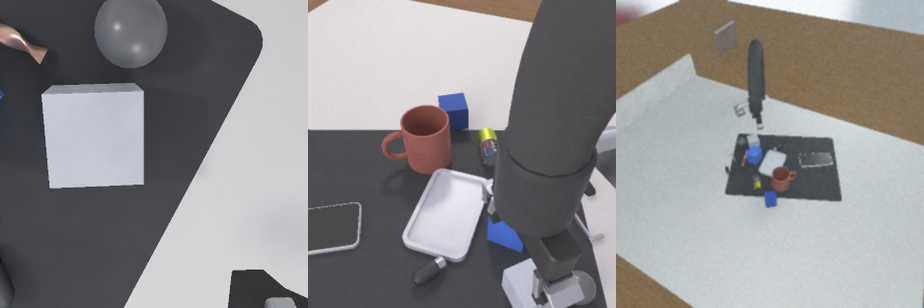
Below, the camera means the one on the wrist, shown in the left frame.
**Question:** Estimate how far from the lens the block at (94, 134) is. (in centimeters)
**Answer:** 18.3 centimeters

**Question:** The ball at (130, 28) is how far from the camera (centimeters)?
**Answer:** 17.7 centimeters

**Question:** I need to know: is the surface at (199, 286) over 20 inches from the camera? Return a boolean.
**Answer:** false

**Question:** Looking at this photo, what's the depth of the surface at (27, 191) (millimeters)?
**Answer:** 233 millimeters

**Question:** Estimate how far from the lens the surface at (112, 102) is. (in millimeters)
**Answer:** 180 millimeters

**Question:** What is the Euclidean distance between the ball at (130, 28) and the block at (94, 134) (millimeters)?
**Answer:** 55 millimeters

